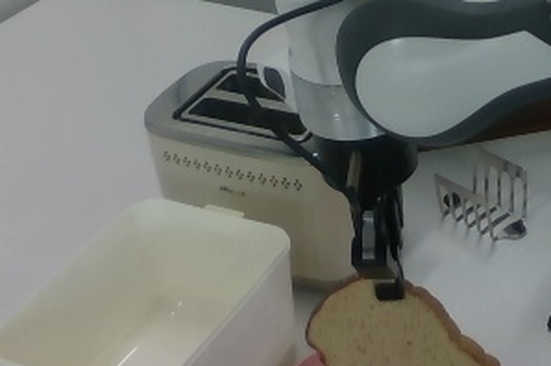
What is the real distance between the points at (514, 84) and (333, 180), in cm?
23.3
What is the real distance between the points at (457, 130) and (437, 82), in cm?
3.8
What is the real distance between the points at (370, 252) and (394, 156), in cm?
7.4
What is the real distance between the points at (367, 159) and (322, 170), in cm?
4.4
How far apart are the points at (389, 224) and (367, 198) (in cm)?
4.5
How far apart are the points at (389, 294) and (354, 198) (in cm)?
11.9
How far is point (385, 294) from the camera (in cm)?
90.1
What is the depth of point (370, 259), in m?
0.818
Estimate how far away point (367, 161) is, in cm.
79.9
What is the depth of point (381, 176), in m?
0.808
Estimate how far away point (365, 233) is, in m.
0.826
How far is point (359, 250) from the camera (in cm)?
82.4
